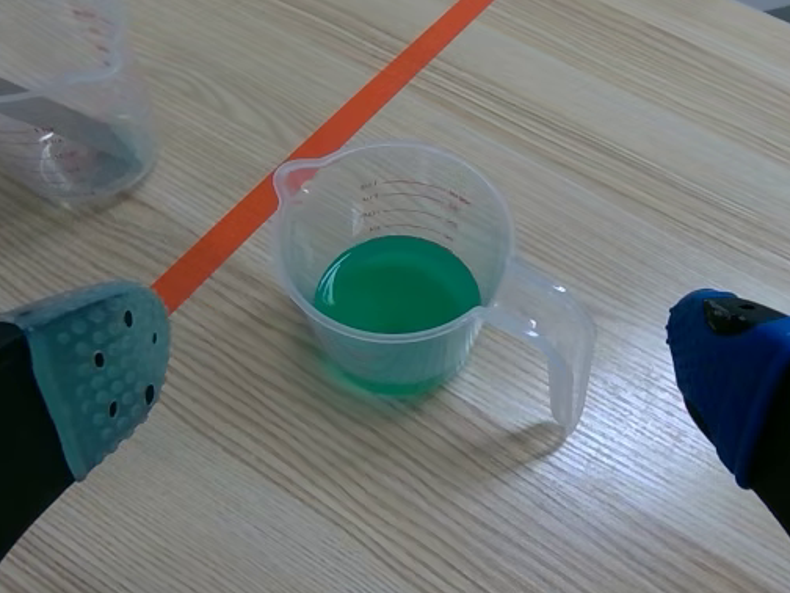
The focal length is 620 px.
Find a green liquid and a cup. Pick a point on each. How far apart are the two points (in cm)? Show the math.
Green liquid: at (394, 283), depth ≈ 29.8 cm
Cup: at (362, 195), depth ≈ 27.4 cm
Difference across the image ≈ 4.0 cm
Depth difference = 29.8 - 27.4 = 2.4 cm
Distance = √(difference across the image² + depth difference²) = √(4.0² + 2.4²) = 4.7 cm
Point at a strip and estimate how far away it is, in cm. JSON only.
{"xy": [188, 273], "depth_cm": 31.9}
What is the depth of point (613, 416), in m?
0.304
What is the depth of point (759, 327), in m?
0.090
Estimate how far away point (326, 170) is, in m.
0.255
